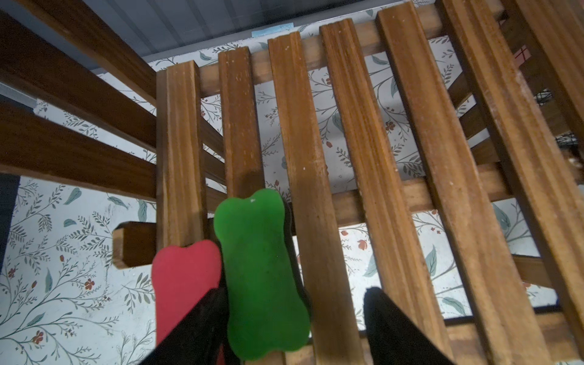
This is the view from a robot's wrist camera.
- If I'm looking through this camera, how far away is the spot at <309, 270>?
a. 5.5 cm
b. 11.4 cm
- b. 11.4 cm
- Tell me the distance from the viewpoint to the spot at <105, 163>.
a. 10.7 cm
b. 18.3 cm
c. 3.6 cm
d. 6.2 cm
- a. 10.7 cm
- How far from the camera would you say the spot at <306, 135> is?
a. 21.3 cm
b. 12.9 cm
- b. 12.9 cm
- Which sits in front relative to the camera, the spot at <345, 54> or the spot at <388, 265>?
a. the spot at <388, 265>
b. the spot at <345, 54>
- a. the spot at <388, 265>
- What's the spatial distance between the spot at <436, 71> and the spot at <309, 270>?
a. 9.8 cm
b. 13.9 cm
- b. 13.9 cm
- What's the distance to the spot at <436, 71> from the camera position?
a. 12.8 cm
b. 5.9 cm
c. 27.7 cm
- a. 12.8 cm
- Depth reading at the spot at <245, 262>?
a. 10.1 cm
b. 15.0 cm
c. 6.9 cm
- a. 10.1 cm
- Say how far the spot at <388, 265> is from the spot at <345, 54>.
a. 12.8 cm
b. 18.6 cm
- a. 12.8 cm
